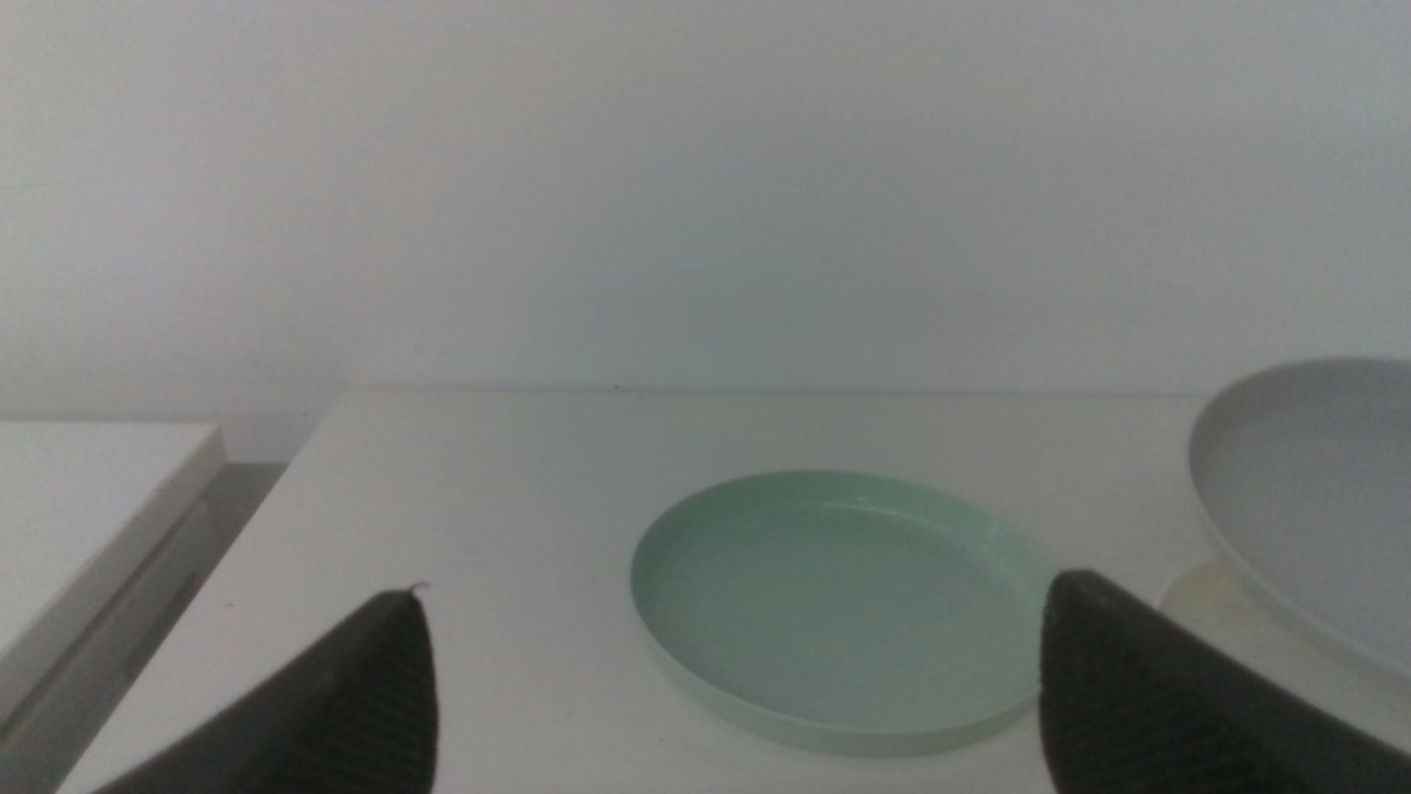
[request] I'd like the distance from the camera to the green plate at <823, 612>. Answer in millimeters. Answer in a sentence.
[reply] From the look of it, the green plate at <823, 612> is 433 millimetres from the camera.
